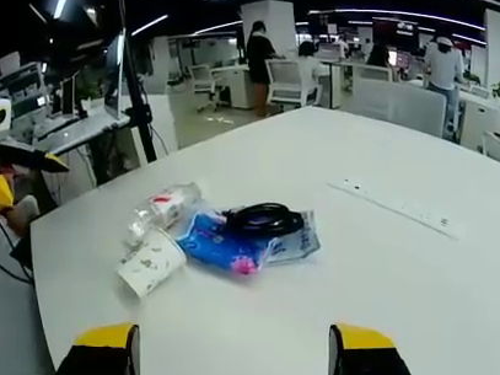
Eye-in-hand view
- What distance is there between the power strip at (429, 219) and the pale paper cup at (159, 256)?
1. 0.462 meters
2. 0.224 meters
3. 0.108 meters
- 1. 0.462 meters
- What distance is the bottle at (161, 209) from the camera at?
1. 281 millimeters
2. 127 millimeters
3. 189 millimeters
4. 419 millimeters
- 4. 419 millimeters
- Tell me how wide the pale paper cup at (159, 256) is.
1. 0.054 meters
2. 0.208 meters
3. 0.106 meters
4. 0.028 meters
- 1. 0.054 meters
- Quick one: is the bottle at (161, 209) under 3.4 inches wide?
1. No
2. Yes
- 2. Yes
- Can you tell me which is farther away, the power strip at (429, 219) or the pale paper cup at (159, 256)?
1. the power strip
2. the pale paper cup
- 1. the power strip
